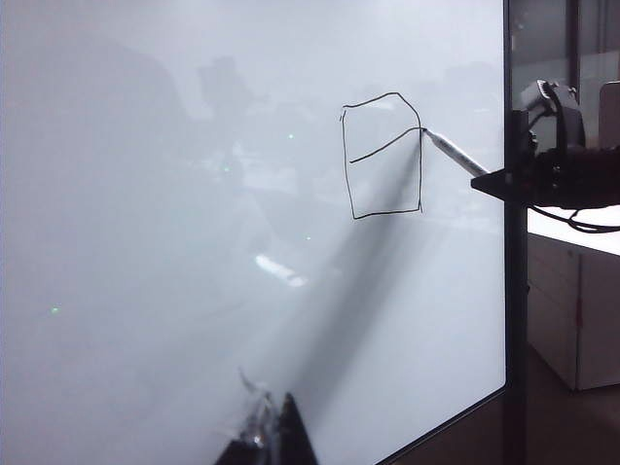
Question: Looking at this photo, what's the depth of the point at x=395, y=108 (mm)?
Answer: 546 mm

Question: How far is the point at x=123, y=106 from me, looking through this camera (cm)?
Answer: 39 cm

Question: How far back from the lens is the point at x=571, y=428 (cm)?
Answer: 158 cm

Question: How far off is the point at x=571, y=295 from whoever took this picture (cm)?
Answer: 163 cm

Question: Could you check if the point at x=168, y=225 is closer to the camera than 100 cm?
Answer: yes

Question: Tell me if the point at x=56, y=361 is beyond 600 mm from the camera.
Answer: no

